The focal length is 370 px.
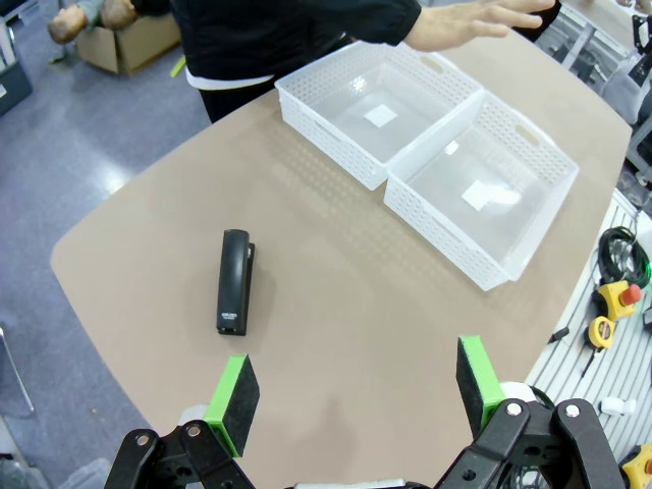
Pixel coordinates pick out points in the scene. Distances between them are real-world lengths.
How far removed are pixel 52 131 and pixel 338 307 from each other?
2.164 metres

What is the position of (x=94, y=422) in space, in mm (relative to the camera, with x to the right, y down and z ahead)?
(-882, 652, 1098)

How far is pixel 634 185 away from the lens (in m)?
1.881

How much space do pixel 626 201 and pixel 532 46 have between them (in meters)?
0.505

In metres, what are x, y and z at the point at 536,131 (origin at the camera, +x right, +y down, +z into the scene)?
(0.351, -0.199, 0.531)

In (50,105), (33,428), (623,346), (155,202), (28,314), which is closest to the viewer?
(155,202)

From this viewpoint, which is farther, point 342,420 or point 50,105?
point 50,105

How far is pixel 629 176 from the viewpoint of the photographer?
1.911m

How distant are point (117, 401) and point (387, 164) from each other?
4.245 ft

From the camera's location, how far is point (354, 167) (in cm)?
51.4

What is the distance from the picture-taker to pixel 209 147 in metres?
0.533

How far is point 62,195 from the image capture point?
149.6 cm

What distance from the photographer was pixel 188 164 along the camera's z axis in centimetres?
51.6

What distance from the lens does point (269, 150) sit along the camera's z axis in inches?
21.29

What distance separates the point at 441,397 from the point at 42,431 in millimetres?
1533

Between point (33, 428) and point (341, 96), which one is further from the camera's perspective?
point (33, 428)

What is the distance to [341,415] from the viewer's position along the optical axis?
0.392 metres

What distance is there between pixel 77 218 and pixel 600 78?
3622mm

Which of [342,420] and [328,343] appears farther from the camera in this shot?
[328,343]

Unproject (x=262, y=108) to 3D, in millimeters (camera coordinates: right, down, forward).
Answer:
(-107, -235, 578)

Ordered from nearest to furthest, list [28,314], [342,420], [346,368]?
[342,420] → [346,368] → [28,314]

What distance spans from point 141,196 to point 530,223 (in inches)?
23.49

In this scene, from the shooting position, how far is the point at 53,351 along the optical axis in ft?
3.903
